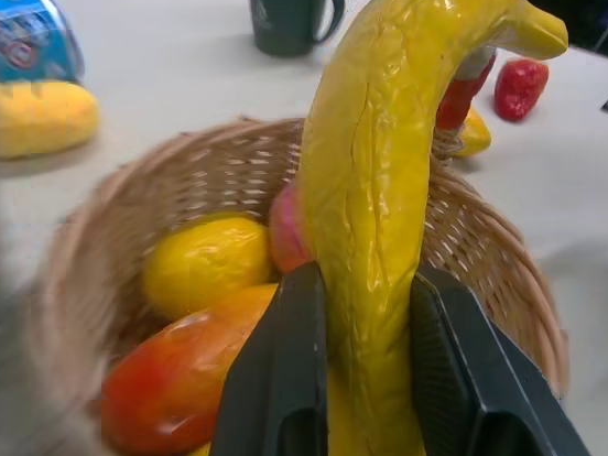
please estimate depth for the spot at pixel (496, 302)
[inches] Digits only.
8.1
i need the depth for the banana @ (373, 230)
[inches] Digits only.
3.2
Find the distance between the banana @ (373, 230) and the spot at pixel (554, 327). [inches] Digits only.
5.2
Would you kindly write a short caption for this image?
Gripper holding a banana above a fruit basket
Check whether the distance from the camera to the spot at pixel (296, 30) is below 9 in. Yes or no?
no
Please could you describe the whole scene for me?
A dark two-fingered gripper holds a yellow banana with a wrinkled, shiny surface above a round wicker basket. Inside the basket are fruit-like items in yellow, orange-red and pink. Around it on the pale surface are a blue can, a dark mug, a yellow item and some red and yellow objects.
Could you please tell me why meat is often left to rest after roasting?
Resting lets the juices settle back through the meat, so less is lost when it is carved.
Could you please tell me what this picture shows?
A dark gripper is holding a shiny yellow banana, which looks artificial, over a wicker basket of colourful fruit on a pale surface.
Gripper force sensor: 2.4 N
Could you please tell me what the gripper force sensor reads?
2.4 N
